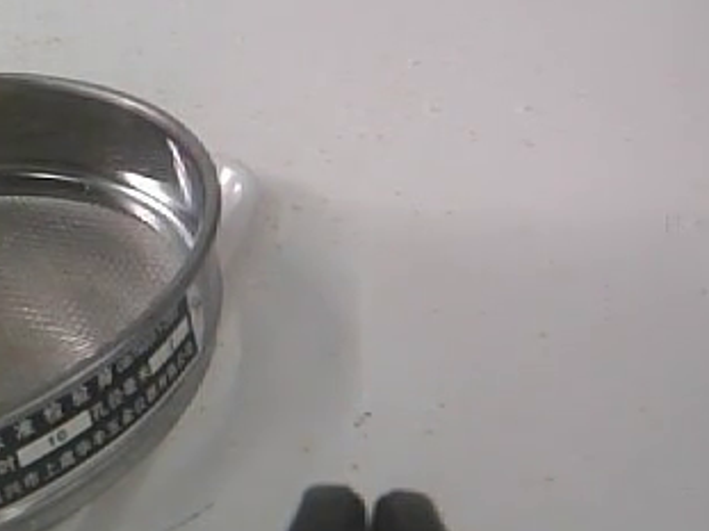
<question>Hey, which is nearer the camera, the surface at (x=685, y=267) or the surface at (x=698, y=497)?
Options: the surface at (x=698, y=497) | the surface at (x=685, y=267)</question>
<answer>the surface at (x=698, y=497)</answer>
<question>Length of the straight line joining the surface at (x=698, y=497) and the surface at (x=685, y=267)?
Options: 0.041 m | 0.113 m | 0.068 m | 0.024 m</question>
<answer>0.113 m</answer>
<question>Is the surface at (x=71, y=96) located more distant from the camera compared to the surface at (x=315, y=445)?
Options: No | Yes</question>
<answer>Yes</answer>
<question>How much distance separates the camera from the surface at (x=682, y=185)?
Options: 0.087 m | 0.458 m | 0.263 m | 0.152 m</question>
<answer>0.458 m</answer>
